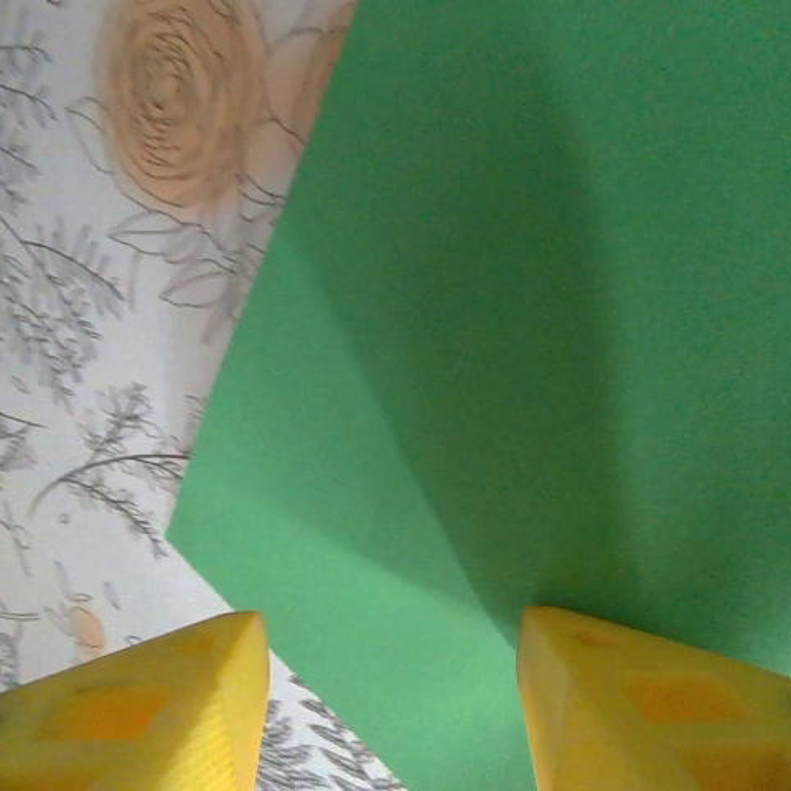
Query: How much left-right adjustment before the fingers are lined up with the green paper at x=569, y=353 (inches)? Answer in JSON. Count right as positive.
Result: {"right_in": 0.9}
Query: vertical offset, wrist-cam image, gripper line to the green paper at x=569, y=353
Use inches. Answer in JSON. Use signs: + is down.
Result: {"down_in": -1.7}
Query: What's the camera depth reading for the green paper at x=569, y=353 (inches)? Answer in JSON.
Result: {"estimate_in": 3.2}
